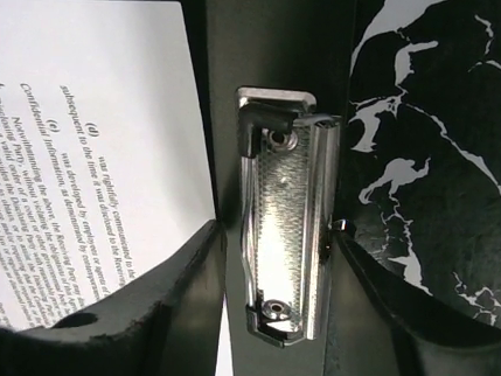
- pointing line of jaws within 1 inch of the silver clip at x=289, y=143
- No
